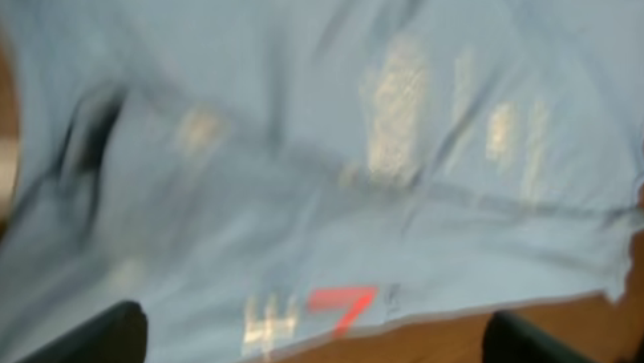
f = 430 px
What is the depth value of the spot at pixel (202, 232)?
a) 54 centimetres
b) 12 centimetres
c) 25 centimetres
c)
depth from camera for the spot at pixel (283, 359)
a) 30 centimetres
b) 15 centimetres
a)
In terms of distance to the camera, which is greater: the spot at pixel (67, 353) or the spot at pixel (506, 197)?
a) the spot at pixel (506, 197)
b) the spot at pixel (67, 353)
a)
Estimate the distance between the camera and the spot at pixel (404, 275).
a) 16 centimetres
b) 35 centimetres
b)
